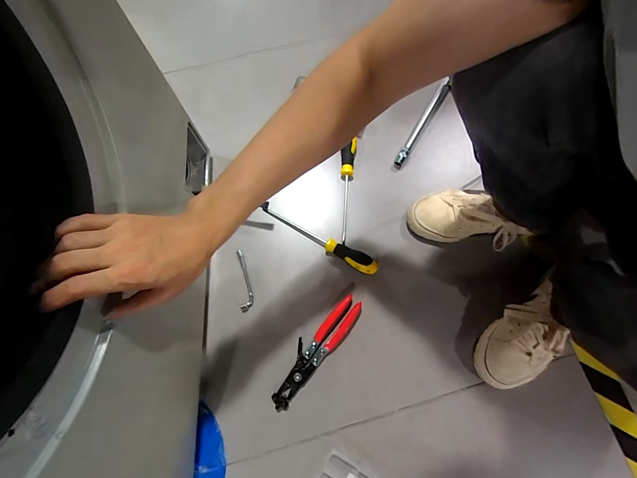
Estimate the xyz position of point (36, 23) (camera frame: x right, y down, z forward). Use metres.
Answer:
(-0.234, -0.179, 0.258)

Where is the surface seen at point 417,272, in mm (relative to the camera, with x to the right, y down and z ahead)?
(184, 62, 577)

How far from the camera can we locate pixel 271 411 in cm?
52.0

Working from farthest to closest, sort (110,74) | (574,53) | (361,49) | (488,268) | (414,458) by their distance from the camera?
(488,268) → (414,458) → (110,74) → (361,49) → (574,53)

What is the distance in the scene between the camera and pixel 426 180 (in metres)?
0.644

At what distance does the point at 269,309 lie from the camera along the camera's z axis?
0.569 meters

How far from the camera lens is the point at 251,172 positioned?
0.317 meters

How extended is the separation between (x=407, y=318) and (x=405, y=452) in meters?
0.211

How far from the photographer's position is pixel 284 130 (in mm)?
319

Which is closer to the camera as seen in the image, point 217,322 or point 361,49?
point 361,49

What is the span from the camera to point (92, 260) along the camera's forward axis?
267 millimetres

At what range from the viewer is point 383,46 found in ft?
0.898

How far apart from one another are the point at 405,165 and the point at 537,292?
32.5cm

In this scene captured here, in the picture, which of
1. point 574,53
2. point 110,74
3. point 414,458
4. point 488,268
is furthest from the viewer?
point 488,268

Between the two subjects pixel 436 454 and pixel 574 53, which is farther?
pixel 436 454

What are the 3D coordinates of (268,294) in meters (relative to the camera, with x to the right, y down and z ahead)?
(-0.092, 0.102, 0.577)

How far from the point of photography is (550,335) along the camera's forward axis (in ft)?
1.621

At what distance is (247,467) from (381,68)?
0.593 m

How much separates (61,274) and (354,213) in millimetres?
466

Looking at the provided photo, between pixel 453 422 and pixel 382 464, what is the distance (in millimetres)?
136

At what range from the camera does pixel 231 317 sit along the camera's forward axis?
21.98 inches

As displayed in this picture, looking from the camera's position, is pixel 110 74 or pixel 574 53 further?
pixel 110 74

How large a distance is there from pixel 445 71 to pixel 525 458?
1.970ft
